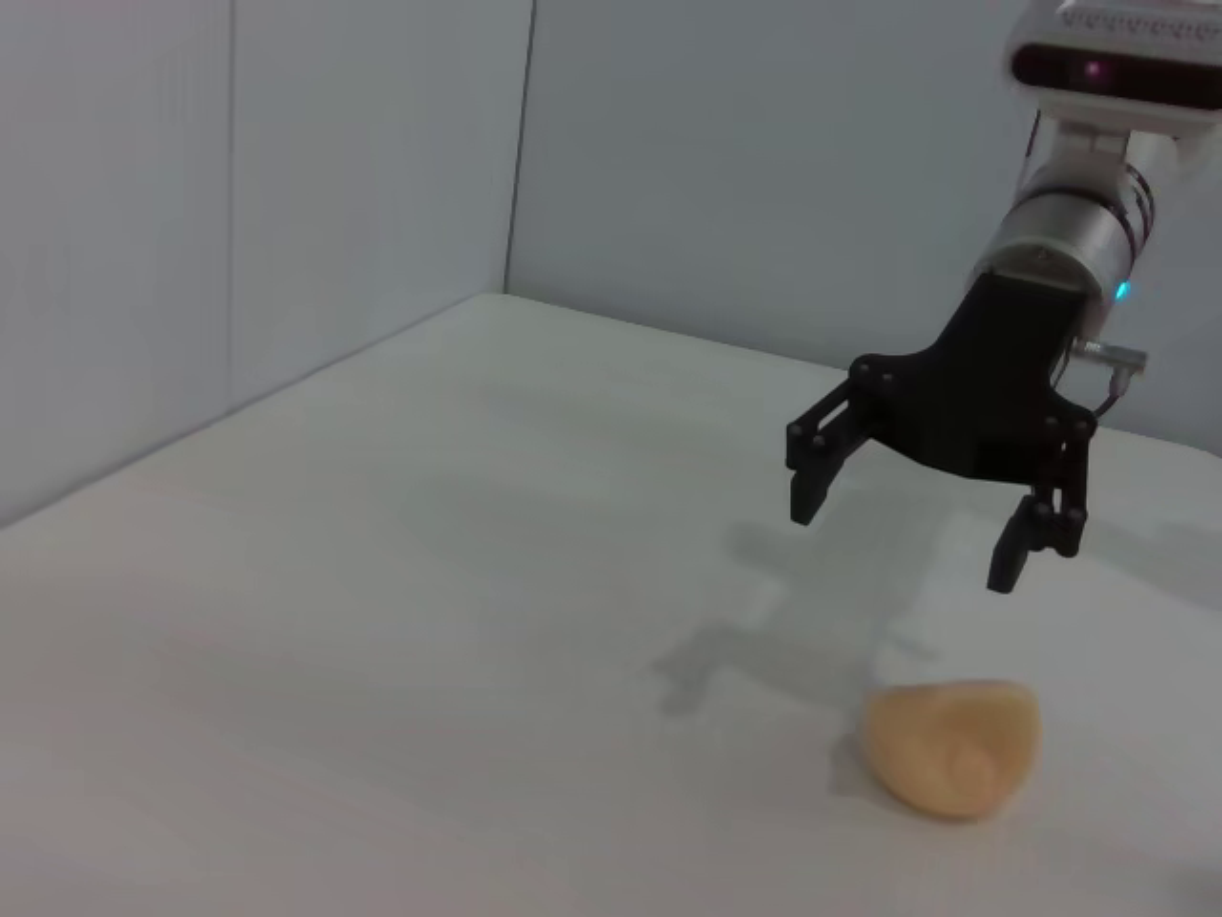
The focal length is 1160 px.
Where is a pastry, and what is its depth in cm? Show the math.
Location: (953, 747)
Opposite edges: (862, 750), (1039, 750)
Span in pixels = 1039 - 862 = 177 px
Physical span ≈ 6.5 cm
Depth = focal length × physical span / span in pixels = 1160 × 6.5 / 177 = 42.6 cm
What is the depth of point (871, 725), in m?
0.440
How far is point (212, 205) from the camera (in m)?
0.589
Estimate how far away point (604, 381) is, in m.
0.810
